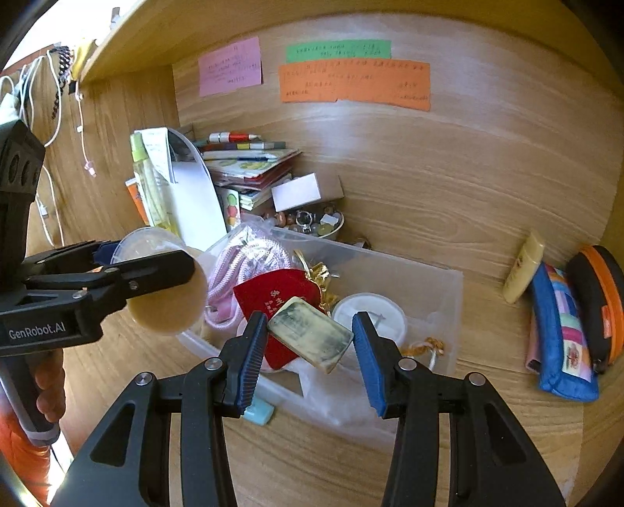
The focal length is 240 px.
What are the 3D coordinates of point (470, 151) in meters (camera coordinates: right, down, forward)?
(0.195, -0.131, 0.221)

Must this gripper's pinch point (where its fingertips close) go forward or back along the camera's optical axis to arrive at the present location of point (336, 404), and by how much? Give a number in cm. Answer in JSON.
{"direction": "back", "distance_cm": 2.1}

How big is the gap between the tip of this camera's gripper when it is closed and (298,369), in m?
0.06

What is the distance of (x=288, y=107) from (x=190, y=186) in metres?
0.18

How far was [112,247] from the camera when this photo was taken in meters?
0.14

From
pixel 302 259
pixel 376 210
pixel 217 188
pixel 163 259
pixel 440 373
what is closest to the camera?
pixel 163 259

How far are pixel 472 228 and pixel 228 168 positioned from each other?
33.2 cm

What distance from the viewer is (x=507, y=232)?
0.800ft

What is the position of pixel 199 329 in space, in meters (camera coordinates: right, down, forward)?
(-0.127, 0.081, 0.255)

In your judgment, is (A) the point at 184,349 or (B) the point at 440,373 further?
(A) the point at 184,349

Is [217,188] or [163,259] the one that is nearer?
[163,259]

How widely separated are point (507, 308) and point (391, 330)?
0.22 meters

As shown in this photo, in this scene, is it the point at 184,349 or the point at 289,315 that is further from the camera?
the point at 184,349

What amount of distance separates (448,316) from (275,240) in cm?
17.6

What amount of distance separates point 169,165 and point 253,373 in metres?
0.24

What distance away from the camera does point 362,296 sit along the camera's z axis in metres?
0.21

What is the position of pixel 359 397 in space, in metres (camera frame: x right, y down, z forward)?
(0.028, 0.076, 0.116)

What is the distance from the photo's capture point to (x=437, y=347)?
152 millimetres

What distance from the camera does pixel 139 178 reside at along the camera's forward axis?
28.7 cm

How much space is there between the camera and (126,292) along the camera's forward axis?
8.8cm

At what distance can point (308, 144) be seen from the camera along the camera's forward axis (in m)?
0.32

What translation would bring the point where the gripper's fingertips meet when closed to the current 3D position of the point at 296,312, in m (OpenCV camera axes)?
(-0.007, -0.009, -0.004)

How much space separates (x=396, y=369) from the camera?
0.244 ft

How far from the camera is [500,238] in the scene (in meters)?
0.25

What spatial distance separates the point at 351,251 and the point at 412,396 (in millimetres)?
186

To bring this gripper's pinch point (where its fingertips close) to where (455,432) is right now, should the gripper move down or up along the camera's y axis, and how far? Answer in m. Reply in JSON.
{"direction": "down", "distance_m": 0.022}

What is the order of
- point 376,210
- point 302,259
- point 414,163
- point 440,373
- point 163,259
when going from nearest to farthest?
point 163,259 → point 440,373 → point 302,259 → point 414,163 → point 376,210
